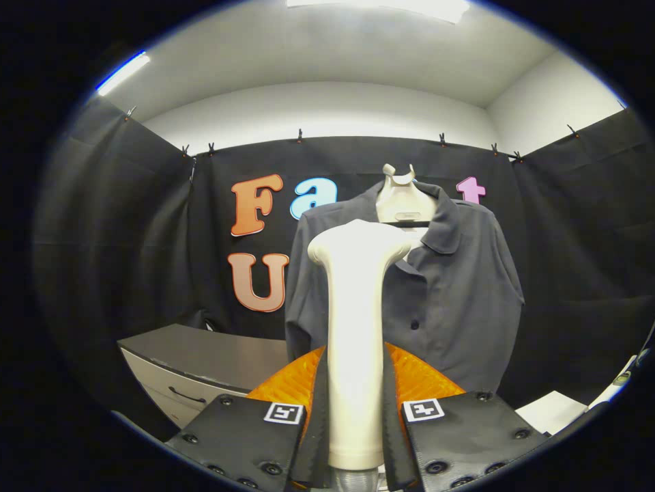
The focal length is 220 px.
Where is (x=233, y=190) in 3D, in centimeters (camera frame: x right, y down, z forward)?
(-53.7, -35.3, 114.7)

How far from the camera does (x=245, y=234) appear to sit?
3.596 feet

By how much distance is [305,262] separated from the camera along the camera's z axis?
1.175 ft

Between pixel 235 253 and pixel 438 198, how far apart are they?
0.989 meters

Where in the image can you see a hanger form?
[402,199]

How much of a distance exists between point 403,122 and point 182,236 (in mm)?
1667

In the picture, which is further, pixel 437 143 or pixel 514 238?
pixel 437 143

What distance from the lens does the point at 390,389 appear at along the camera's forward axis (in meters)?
0.076

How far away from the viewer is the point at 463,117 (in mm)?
1360

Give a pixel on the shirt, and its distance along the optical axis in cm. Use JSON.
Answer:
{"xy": [454, 294], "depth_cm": 33.3}

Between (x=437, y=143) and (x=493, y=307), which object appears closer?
(x=493, y=307)

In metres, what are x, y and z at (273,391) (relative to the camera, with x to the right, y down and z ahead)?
(-0.027, 0.074, 0.079)

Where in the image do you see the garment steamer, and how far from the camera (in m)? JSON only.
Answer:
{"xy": [355, 342], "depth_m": 0.112}

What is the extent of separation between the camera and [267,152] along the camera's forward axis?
1178mm

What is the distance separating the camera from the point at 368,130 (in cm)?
128.5

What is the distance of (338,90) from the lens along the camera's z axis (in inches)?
54.17

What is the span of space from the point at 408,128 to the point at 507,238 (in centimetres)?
106.7

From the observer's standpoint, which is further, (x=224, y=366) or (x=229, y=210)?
(x=229, y=210)

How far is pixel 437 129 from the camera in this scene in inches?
51.39

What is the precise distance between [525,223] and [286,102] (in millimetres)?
1879
